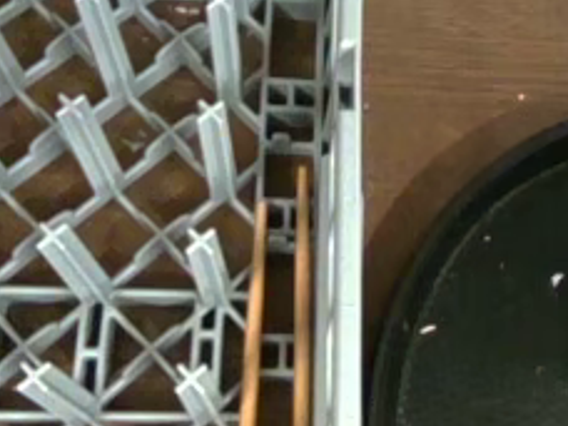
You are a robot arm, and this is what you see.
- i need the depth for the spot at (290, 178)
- about 0.409 metres
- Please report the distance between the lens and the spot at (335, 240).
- about 0.302 metres
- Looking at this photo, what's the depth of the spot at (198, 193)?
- about 0.407 metres
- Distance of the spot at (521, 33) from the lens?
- about 0.457 metres
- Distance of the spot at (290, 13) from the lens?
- about 0.450 metres
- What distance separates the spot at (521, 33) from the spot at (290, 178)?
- about 0.166 metres
